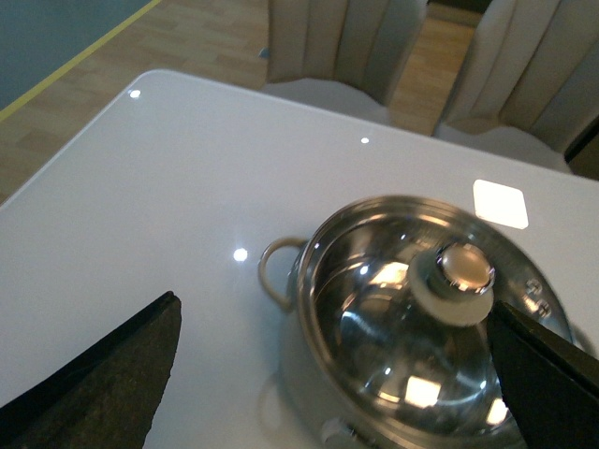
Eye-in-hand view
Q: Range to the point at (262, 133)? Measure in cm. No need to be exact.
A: 66 cm
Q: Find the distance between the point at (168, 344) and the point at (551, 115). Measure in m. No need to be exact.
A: 1.47 m
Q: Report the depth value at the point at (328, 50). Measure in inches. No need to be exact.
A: 51 in
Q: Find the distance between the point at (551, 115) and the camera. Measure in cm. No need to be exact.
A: 121 cm
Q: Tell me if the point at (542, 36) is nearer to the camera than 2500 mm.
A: Yes
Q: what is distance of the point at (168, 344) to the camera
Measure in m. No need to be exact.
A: 0.09 m
